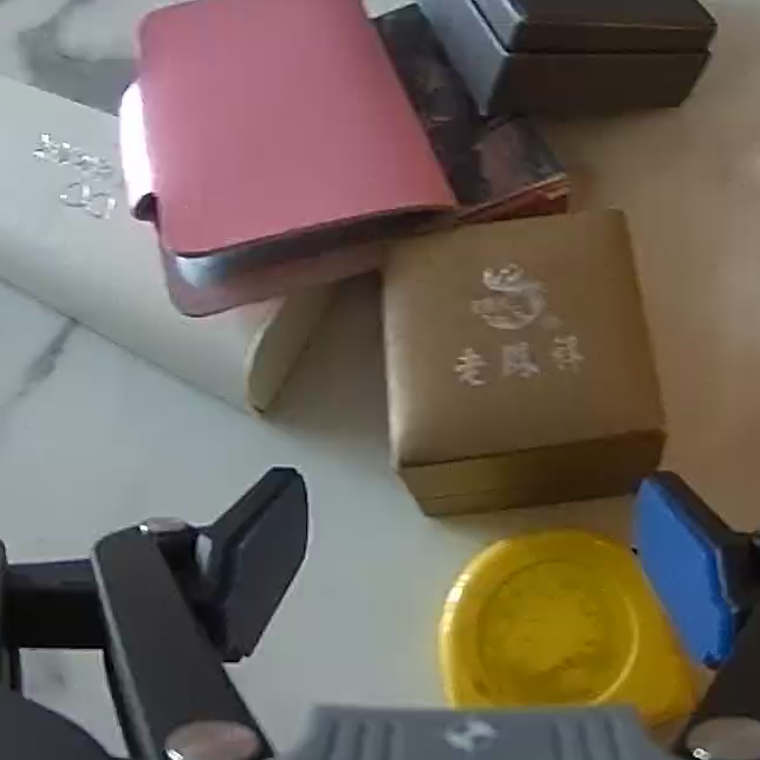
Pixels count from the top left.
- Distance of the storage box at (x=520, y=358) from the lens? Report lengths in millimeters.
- 184 millimeters
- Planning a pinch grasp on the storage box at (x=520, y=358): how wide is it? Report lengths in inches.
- 2.2 inches
